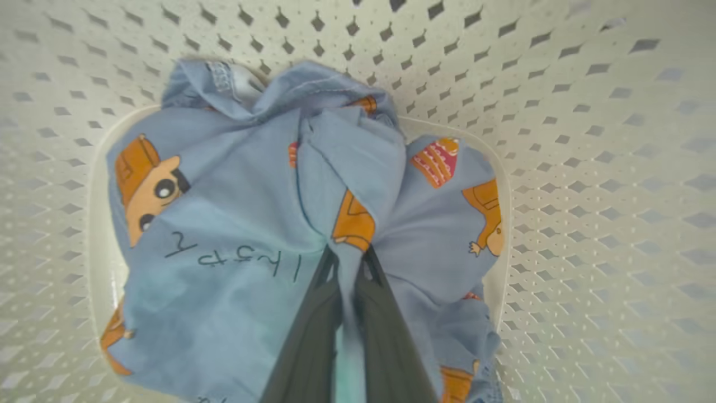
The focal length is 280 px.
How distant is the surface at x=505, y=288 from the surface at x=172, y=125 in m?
~0.204 m.
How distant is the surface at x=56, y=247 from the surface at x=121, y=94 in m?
~0.087 m.
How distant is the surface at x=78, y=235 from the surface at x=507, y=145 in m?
~0.234 m.
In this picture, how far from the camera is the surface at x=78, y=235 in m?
~0.141 m.
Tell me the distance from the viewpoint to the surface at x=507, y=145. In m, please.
~0.145 m.
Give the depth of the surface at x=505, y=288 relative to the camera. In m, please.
~0.167 m.
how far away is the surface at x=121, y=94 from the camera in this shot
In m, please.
~0.122 m.
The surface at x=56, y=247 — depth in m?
~0.133 m.
